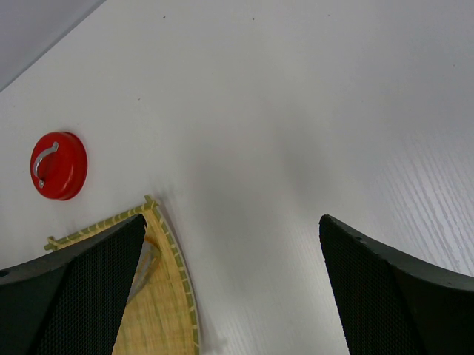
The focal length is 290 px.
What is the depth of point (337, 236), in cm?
12.4
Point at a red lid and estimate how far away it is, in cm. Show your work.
Position in the image: (58, 164)
Opposite edges: (58, 132), (58, 199)
Span in pixels = 199 - 132 = 67 px
Physical span ≈ 10.3 cm
Depth = focal length × physical span / span in pixels = 290 × 10.3 / 67 = 44.6 cm
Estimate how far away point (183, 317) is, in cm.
35.6
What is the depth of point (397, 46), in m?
0.279
